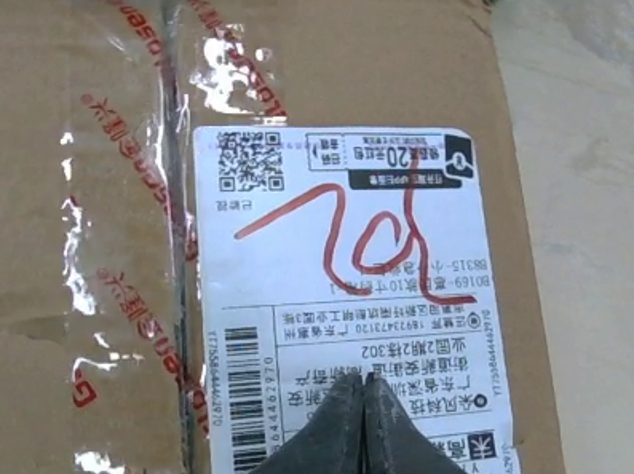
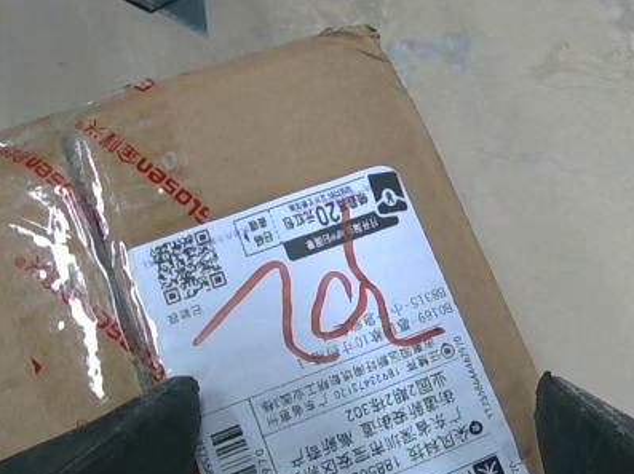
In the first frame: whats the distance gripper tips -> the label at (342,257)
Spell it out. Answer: four centimetres
